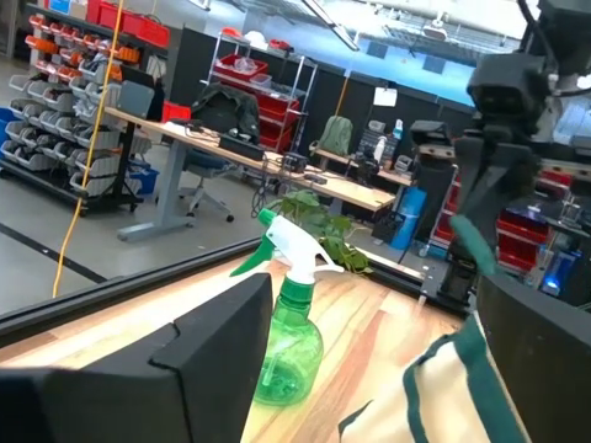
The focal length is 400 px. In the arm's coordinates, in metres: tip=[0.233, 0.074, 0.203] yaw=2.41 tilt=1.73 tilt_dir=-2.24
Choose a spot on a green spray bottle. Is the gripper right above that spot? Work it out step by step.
Green spray bottle: at (293, 356)
Where the gripper would land: below the picture
Error right in the picture ≈ -0.005 m
Error up in the picture ≈ 0.235 m
Picture right, in the arm's axes = (cos(yaw), sin(yaw)) = (cos(2.41), sin(2.41)) = (-0.744, 0.668)
Picture up, in the arm's axes = (-sin(yaw), cos(yaw)) = (-0.668, -0.744)
Move = error right × picture right + error up × picture up = -0.005 × (-0.744, 0.668) + 0.235 × (-0.668, -0.744) = (-0.153, -0.178) m
Goal = tip + move = (0.233, 0.074) + (-0.153, -0.178) = (0.080, -0.104) m
Distance to move = √((-0.153)² + (-0.178)²) = 0.235 m
Lined up (within 0.02 m)? 0.235 ≥ 0.02, so no
